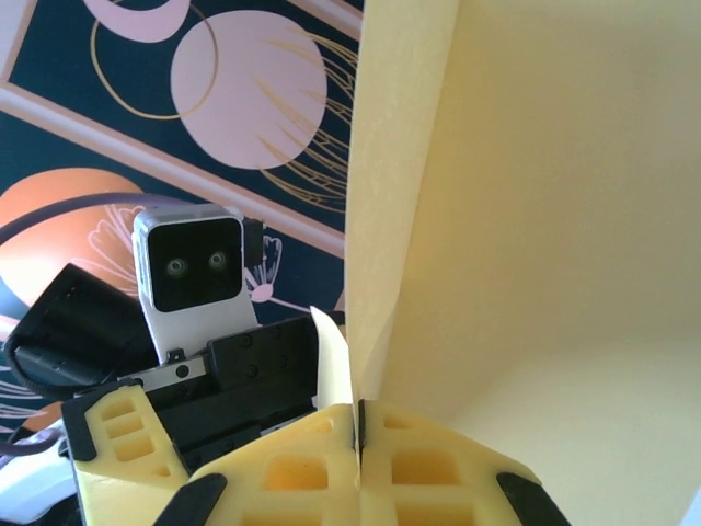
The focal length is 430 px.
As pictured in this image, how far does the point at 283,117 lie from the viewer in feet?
2.420

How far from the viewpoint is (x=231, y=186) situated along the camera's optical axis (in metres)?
0.742

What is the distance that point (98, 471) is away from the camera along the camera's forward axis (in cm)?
12.5

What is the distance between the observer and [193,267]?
7.62 inches

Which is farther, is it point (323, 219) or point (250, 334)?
point (323, 219)

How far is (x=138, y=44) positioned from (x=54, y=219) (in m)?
0.311

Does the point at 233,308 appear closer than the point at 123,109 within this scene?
Yes

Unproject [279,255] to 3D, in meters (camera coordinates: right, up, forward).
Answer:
(-0.126, 0.021, 0.777)

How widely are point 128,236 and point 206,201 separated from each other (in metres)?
0.141

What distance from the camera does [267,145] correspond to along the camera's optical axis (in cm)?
74.1

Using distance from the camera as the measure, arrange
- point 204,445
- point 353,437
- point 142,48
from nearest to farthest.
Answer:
point 353,437
point 204,445
point 142,48

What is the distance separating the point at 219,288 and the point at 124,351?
0.282 ft

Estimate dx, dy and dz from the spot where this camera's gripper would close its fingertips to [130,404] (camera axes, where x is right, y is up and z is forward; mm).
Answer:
(-80, -15, 60)

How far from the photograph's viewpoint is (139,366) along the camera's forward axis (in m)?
0.249

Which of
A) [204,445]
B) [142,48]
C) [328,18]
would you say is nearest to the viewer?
[204,445]

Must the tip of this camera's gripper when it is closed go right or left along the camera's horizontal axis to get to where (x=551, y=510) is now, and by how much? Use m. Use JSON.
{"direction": "right", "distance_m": 0.023}

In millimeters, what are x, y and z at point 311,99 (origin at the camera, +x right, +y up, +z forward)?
(-66, 289, 740)

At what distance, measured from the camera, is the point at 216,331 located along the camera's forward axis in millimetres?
208

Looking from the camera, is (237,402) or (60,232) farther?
(60,232)

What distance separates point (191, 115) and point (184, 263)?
605 mm

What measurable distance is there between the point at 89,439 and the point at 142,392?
24mm

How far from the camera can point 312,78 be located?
0.734m

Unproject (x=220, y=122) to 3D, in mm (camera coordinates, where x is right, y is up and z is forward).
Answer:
(-216, 243, 720)

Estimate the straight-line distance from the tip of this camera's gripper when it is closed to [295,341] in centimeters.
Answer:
13.2

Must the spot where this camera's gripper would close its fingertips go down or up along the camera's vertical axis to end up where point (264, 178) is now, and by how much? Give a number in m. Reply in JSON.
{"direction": "up", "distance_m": 0.190}

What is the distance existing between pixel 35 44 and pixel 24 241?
0.301 m

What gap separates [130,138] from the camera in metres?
0.696
